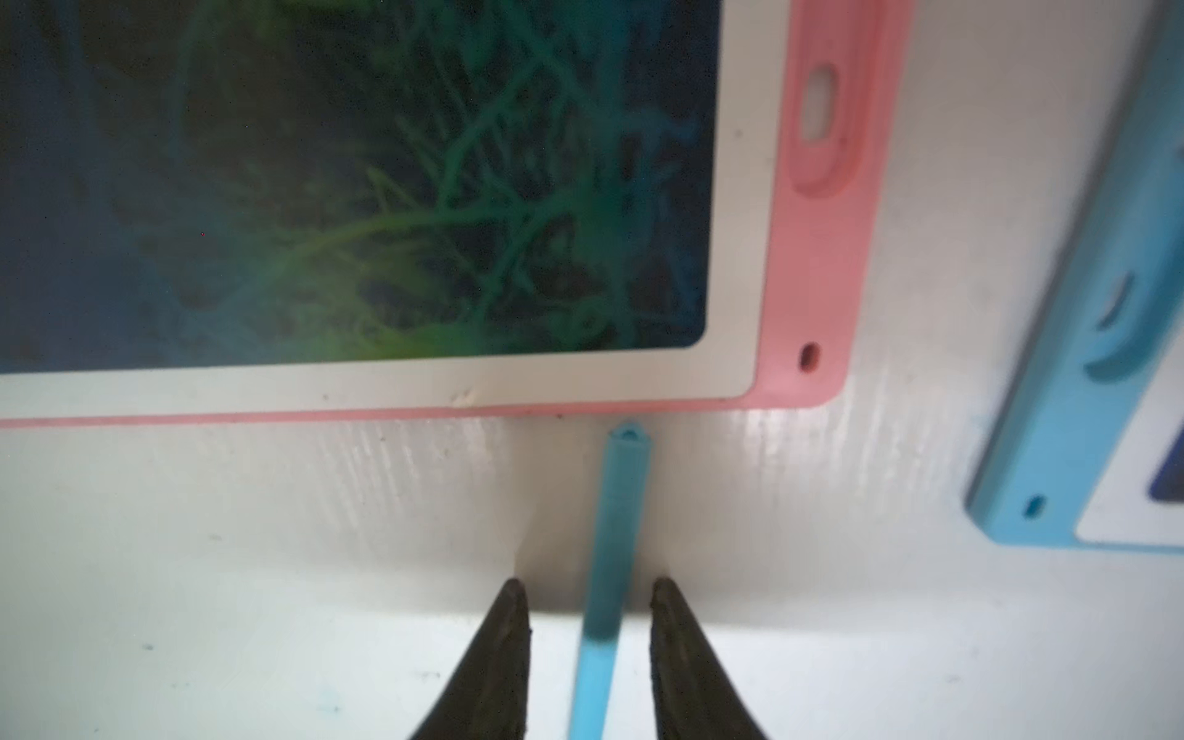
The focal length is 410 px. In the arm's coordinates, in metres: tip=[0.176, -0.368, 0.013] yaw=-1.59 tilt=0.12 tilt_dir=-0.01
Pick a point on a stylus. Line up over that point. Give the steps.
Stylus: at (610, 544)
Where the gripper would land: (589, 601)
Error right in the picture ≈ 0.005 m
Error up in the picture ≈ 0.017 m
Picture right, in the arm's axes = (cos(yaw), sin(yaw)) = (cos(-1.59), sin(-1.59)) = (-0.019, -1.000)
Picture up, in the arm's axes = (-sin(yaw), cos(yaw)) = (1.000, -0.019)
Move = error right * picture right + error up * picture up = 0.005 * (-0.019, -1.000) + 0.017 * (1.000, -0.019) = (0.017, -0.005) m
New position = tip + move = (0.176, -0.368) + (0.017, -0.005) = (0.193, -0.373) m
Length of the move = sqrt(0.017^2 + (-0.005)^2) = 0.018 m
Lined up before the move (within 0.02 m)? 0.018 < 0.02, so yes
